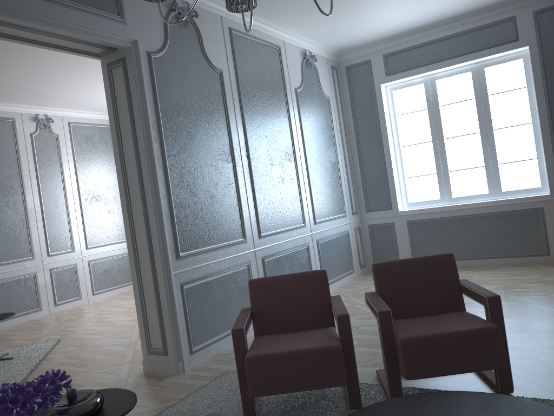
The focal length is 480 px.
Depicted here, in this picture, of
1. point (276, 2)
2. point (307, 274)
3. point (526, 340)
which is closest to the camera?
point (307, 274)

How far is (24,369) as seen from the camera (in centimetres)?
380

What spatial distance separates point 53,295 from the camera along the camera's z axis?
634cm

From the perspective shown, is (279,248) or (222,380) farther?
(279,248)

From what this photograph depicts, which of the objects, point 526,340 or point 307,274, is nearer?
point 307,274

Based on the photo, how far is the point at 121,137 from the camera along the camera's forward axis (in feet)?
10.8

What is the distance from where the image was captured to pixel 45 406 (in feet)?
5.01

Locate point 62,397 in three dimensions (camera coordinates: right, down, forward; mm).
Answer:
(-783, 721, 1751)

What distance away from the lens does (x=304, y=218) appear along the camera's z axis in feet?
15.8

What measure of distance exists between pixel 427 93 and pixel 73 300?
211 inches

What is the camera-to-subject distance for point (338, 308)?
7.90 feet

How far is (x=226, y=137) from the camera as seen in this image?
12.8 ft

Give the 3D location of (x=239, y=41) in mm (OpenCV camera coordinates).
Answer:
(-328, -1399, 4248)

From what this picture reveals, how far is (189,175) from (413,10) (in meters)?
2.98

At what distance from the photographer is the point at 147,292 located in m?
3.27

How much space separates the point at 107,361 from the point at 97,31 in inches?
95.5

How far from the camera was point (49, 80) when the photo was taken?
213 inches

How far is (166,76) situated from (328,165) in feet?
8.19

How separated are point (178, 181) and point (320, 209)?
2121 millimetres

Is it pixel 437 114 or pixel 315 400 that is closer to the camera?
pixel 315 400

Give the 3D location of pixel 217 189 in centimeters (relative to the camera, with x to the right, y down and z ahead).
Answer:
(-46, -8, 374)

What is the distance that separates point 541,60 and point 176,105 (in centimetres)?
377

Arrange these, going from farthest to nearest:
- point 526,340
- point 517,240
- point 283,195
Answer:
point 517,240 → point 283,195 → point 526,340
